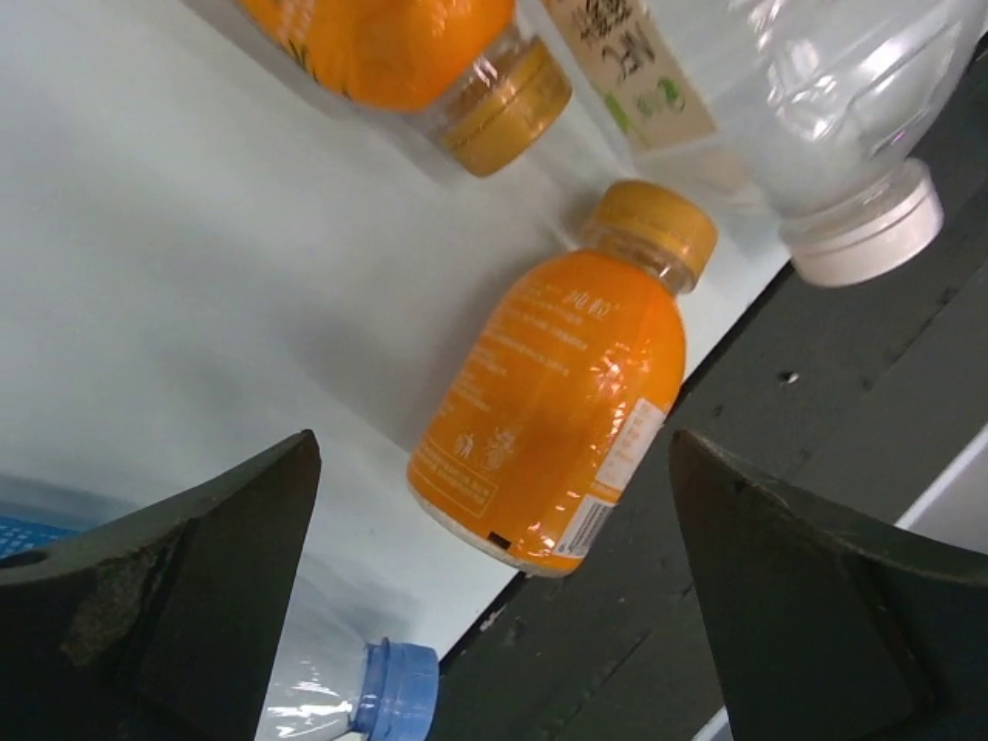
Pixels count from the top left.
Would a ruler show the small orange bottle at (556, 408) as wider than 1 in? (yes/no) yes
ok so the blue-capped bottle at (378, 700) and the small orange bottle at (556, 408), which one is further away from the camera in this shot the blue-capped bottle
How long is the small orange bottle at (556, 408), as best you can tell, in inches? 5 in
